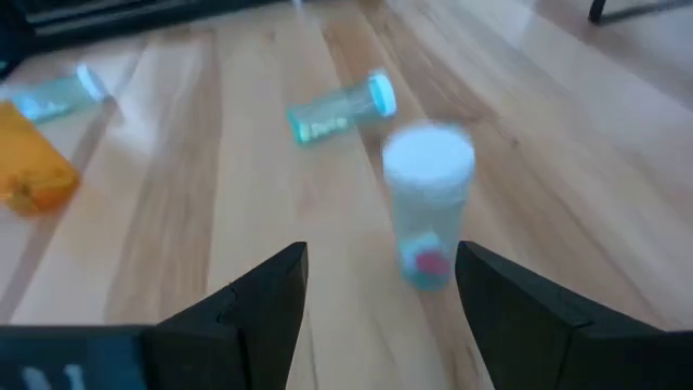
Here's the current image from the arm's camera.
**Question:** Which would survive longer if the image were gradually cropped from the right: the orange bottle at (39, 178) or the white cap at (429, 150)?
A. the orange bottle
B. the white cap
**Answer:** A.

**Question:** A tight bounding box around the orange bottle at (39, 178) must grow to also include the white cap at (429, 150). Which side edge has to be pushed outward, the left or right one?
A. right
B. left
**Answer:** A.

